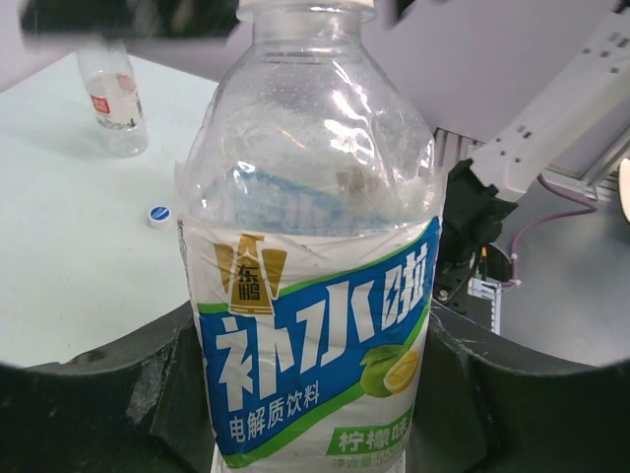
Checking the spot at (x=586, y=236) against the spot at (x=197, y=451), the one with less depth is the spot at (x=197, y=451).
The estimated depth of the spot at (x=566, y=315) from the camera is 0.533 m.
The distance between the lens and the spot at (x=46, y=341) is 0.408 m.
The straight-line distance between the spot at (x=46, y=341) and the spot at (x=562, y=104) is 0.580 m.
The estimated distance from the spot at (x=351, y=258) to the spot at (x=197, y=451) is 0.070 m.
The distance from the camera to the spot at (x=351, y=258) is 0.080 m.
Between the spot at (x=562, y=104) and the spot at (x=143, y=278), the one that lies farther from the camera is the spot at (x=143, y=278).
In the real scene, the spot at (x=566, y=315) and the spot at (x=143, y=278) are separated by 0.569 m, point to point.
